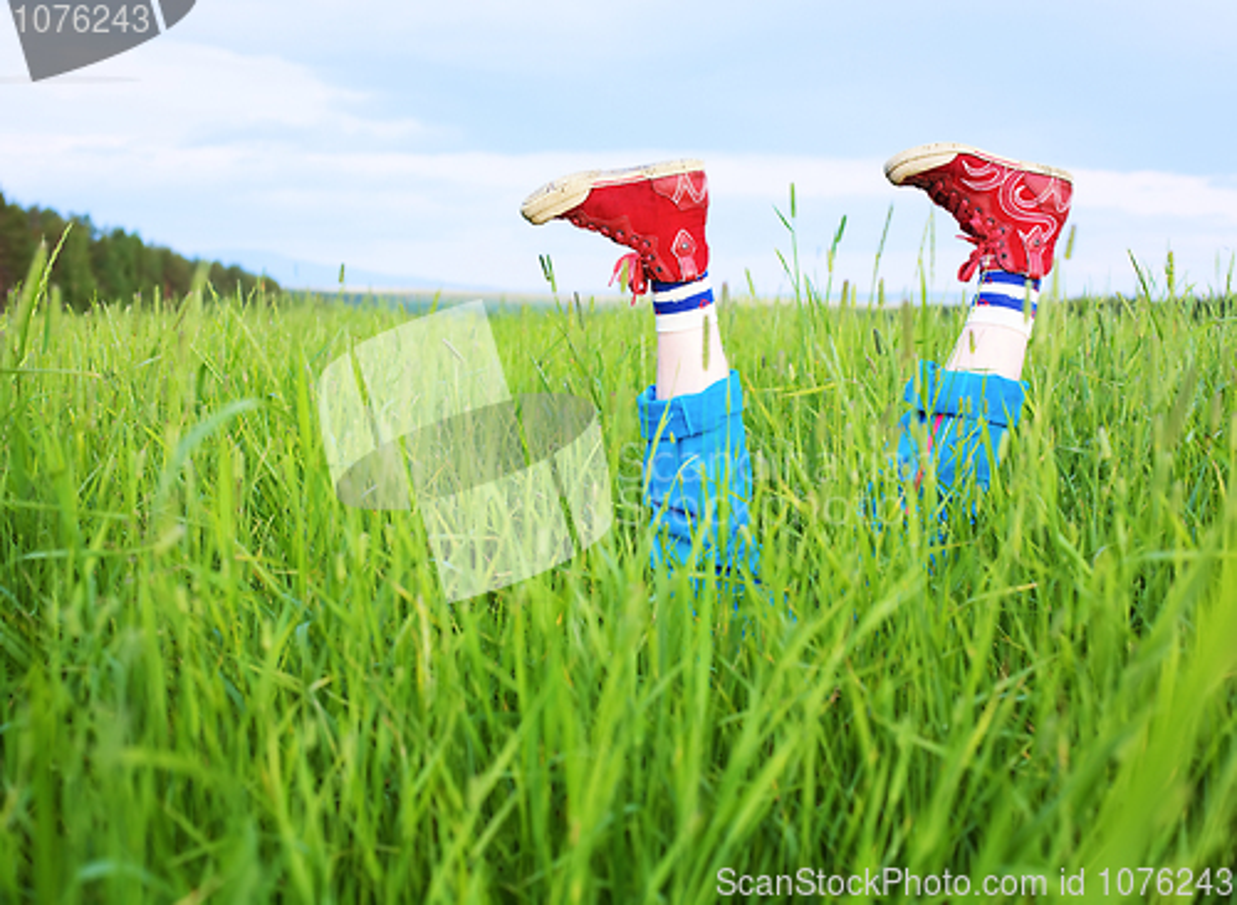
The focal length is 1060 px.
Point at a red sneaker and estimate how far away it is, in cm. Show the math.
Location: (993, 203)
Opposite edges: (899, 154), (1055, 241)
Apparent size = sqrt((1055 - 899)**2 + (241 - 154)**2) = 179 px
Physical size ~ 24.9 cm
Depth = focal length * physical size / apparent size = 1060 * 24.9 / 179 = 147.5 cm
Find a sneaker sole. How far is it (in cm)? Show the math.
Location: (946, 154)
Opposite edges: (886, 161), (1072, 176)
Apparent size = sqrt((1072 - 886)**2 + (176 - 161)**2) = 187 px
Physical size ~ 25.9 cm
Depth = focal length * physical size / apparent size = 1060 * 25.9 / 187 = 146.8 cm
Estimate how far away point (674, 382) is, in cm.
135.7
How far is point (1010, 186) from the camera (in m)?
1.48
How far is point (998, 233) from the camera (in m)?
1.49
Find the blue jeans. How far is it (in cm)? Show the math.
Location: (723, 461)
Opposite edges: (644, 495), (1020, 406)
Apparent size = sqrt((1020 - 644)**2 + (495 - 406)**2) = 386 px
Physical size ~ 47.5 cm
Depth = focal length * physical size / apparent size = 1060 * 47.5 / 386 = 130.4 cm
